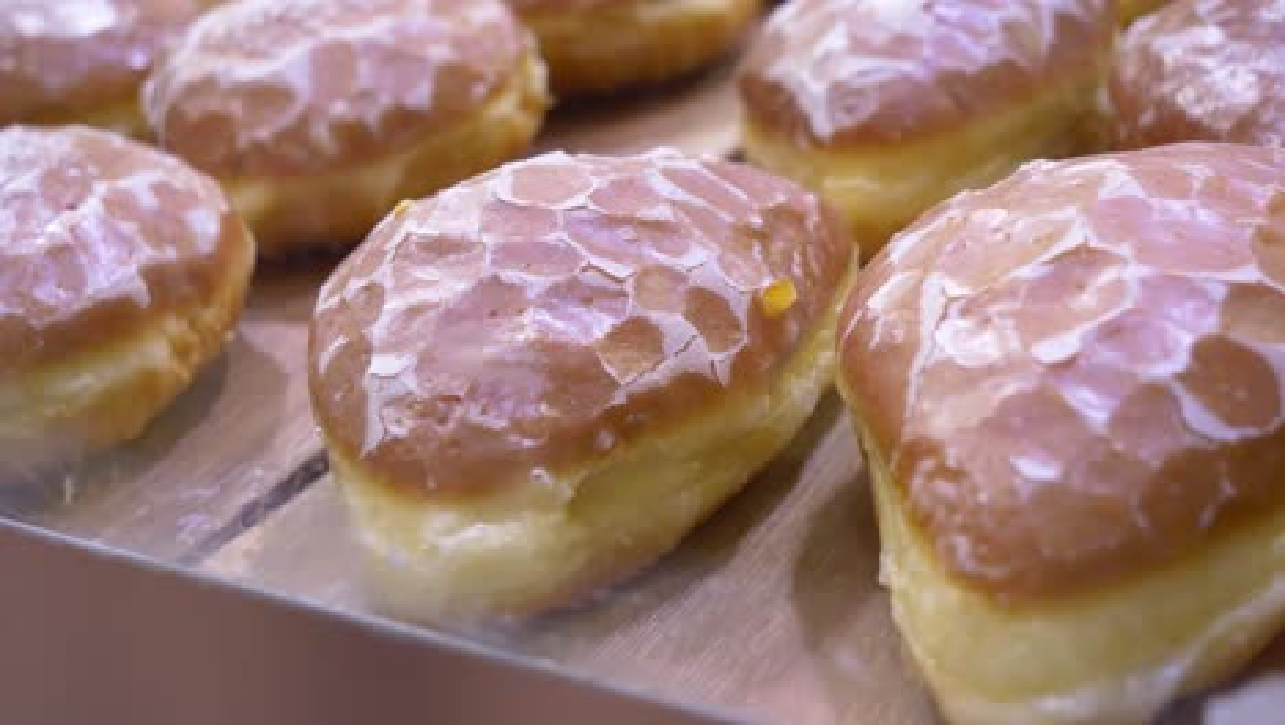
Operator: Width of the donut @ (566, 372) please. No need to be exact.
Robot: The real-world width of the donut @ (566, 372) is close to 9 cm.
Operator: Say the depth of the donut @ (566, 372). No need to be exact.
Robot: The distance between the lens and the donut @ (566, 372) is 35 cm.
